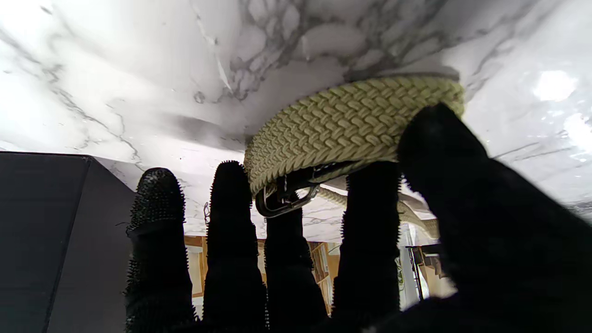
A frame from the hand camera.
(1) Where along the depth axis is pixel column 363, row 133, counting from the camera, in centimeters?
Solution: 8.1cm
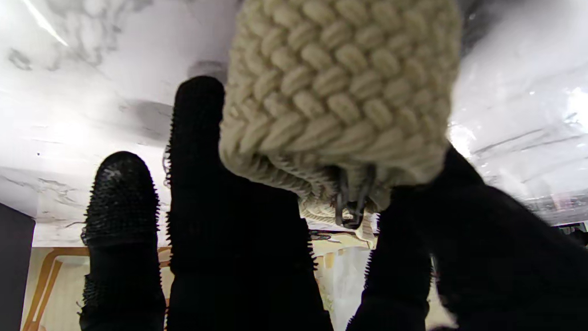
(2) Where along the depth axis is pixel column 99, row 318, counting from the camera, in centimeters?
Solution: 9.5cm
